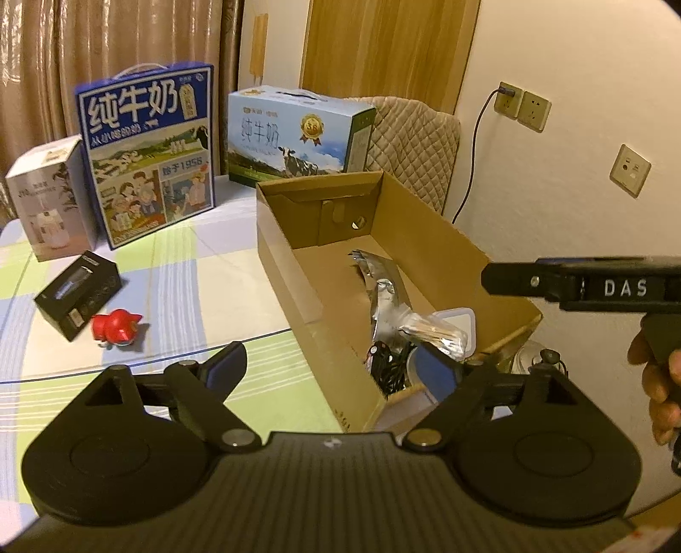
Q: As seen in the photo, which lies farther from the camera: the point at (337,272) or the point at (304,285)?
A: point at (337,272)
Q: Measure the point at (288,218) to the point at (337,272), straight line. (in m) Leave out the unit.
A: 0.113
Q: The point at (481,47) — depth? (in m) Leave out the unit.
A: 0.685
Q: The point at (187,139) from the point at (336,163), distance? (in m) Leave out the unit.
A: 0.267
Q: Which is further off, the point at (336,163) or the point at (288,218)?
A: point at (336,163)
